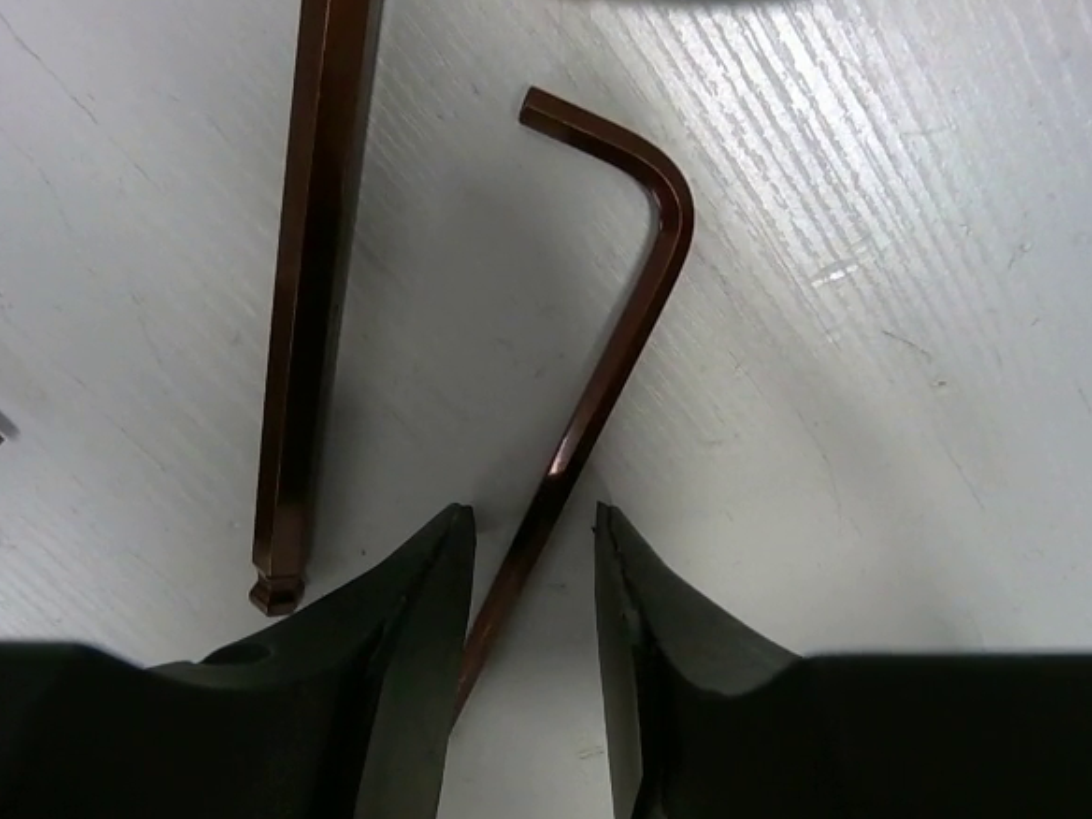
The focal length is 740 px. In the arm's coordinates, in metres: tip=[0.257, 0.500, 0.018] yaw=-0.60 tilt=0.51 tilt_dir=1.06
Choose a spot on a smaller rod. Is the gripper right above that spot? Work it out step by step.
Smaller rod: pixel (629, 335)
Where the gripper would land: (532, 524)
Gap right in the image: about 0.018 m
Gap up in the image: about 0.040 m
Image right, in the arm's axes = (cos(yaw), sin(yaw)) = (cos(-0.60), sin(-0.60)) = (0.825, -0.565)
Image up, in the arm's axes = (-sin(yaw), cos(yaw)) = (0.565, 0.825)
Move = gap right * image right + gap up * image up = 0.018 * (0.825, -0.565) + 0.040 * (0.565, 0.825) = (0.037, 0.023) m
Target = tip + move = (0.257, 0.500) + (0.037, 0.023) = (0.294, 0.523) m
Distance to move = sqrt(0.037^2 + 0.023^2) = 0.044 m
Lined up (within 0.02 m)? 0.044 >= 0.02, so no
